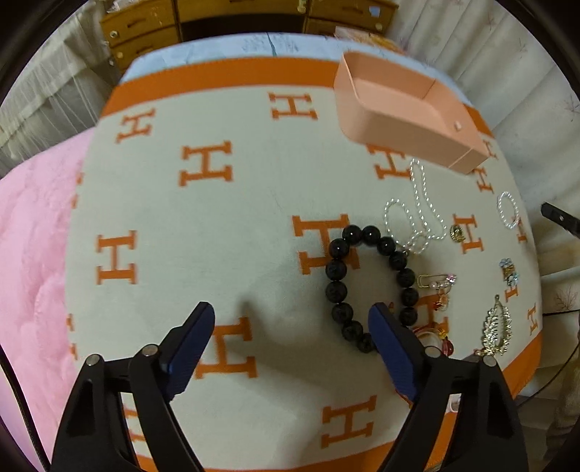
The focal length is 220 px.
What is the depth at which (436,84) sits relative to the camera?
7.93 inches

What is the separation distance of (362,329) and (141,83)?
39.2 centimetres

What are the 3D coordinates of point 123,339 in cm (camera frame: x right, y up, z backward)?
(-13.4, -7.5, -13.2)

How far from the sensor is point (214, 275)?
0.155 meters

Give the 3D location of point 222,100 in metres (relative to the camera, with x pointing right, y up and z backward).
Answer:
(-0.072, 0.157, -0.196)

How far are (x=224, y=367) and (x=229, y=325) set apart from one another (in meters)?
0.032

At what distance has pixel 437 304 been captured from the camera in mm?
168

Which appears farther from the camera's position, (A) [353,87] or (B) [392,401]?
(A) [353,87]

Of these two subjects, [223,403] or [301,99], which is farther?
[301,99]

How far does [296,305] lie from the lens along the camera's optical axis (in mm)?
157

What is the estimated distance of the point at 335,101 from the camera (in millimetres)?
214

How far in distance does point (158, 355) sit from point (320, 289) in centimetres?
12.0

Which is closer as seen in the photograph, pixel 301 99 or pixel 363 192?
pixel 363 192

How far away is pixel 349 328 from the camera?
14.9 cm

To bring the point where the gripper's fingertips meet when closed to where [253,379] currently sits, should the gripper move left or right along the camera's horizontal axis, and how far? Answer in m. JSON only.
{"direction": "left", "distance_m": 0.025}

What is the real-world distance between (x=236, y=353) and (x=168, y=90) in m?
0.296

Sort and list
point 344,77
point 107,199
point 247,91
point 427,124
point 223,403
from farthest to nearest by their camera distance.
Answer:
1. point 427,124
2. point 247,91
3. point 344,77
4. point 107,199
5. point 223,403

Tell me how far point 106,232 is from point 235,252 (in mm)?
125

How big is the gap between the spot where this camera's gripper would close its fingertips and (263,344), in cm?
4.3

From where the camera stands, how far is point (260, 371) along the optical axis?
0.466 ft

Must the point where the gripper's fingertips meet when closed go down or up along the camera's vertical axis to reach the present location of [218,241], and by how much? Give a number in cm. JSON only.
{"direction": "up", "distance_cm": 3.8}

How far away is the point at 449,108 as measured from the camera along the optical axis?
0.209 metres

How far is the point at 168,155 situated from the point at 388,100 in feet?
0.883

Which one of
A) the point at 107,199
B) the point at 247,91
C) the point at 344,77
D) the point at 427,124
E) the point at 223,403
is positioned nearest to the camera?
the point at 223,403

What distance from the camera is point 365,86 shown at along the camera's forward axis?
0.226 m

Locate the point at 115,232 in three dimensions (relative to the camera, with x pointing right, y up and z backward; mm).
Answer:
(-151, 12, -151)

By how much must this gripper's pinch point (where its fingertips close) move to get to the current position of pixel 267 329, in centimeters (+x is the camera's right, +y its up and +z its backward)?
(-1.5, -2.4, -2.0)
